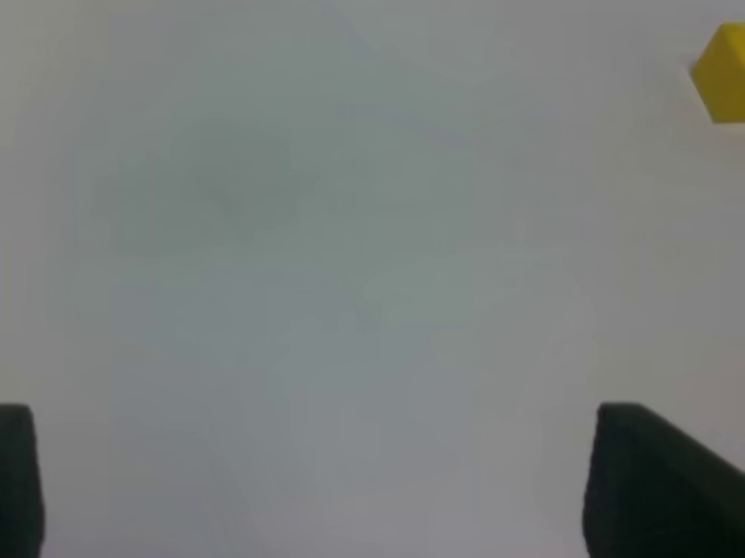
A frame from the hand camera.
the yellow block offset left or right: 22.6 centimetres to the right
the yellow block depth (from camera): 47.0 centimetres
